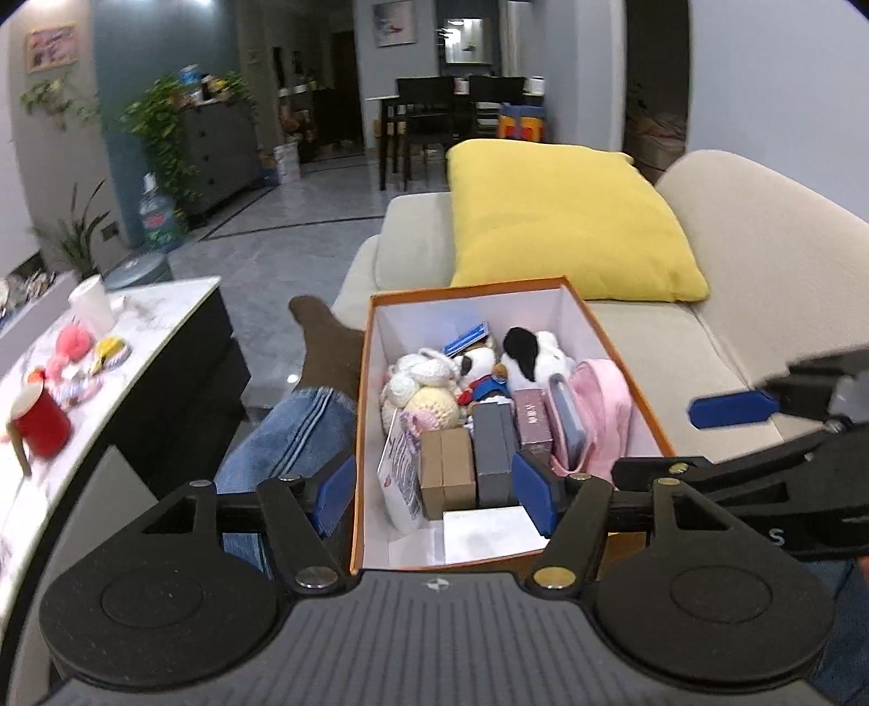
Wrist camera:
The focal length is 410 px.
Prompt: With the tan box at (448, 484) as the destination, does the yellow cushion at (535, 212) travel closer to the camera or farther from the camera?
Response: Closer.

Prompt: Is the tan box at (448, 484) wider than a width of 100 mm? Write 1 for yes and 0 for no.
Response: 0

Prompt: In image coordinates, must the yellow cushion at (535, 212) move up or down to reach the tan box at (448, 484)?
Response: Down.

